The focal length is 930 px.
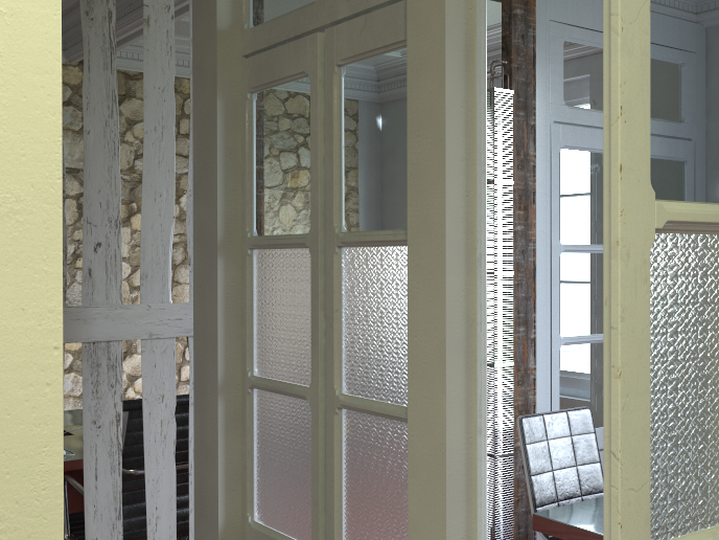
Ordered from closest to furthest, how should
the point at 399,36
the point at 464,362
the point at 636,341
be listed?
the point at 636,341 < the point at 464,362 < the point at 399,36

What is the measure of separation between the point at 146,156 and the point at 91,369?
74 centimetres

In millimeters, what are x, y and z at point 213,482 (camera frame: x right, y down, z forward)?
(-452, 662, 2923)

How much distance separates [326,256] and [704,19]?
147cm

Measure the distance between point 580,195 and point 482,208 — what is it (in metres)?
2.42

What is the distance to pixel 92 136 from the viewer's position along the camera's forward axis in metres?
3.11

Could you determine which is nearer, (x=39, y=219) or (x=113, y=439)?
(x=39, y=219)

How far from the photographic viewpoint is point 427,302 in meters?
2.03

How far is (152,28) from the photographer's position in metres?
3.22

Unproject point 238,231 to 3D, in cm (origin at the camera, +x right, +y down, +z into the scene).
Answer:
(-38, -12, 293)

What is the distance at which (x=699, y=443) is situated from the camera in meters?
1.19

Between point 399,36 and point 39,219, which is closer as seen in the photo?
point 39,219

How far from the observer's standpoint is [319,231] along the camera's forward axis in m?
2.56

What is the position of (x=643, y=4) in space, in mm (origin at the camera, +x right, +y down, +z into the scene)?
(342, -320, 1095)

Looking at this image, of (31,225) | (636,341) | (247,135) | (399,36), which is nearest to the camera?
(31,225)

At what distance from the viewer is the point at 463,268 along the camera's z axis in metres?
2.00

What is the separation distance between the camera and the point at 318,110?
2552mm

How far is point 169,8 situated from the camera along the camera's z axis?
3.25 meters

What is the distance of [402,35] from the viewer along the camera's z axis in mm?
2230

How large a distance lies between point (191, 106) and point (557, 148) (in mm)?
1752

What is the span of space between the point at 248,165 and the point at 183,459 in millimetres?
1387

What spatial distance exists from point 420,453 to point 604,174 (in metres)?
1.09

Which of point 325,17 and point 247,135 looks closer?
point 325,17
